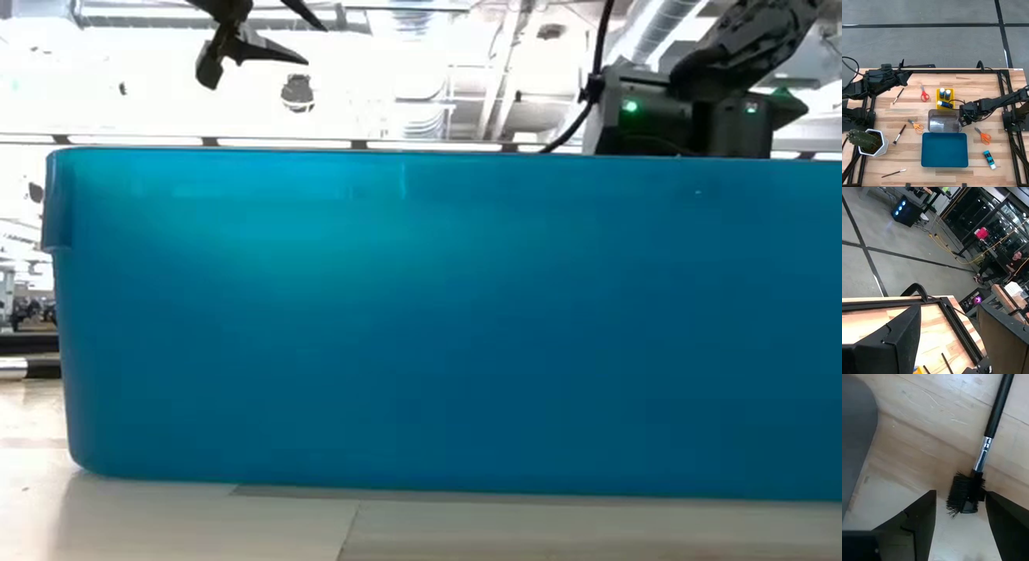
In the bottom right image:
**You're looking through the wrist camera. How would you move to aim straight at the dark-handled brush located at [979, 470] (cm)? Digits only. Use signs: + is right and down.**
[+1.0, -1.8]

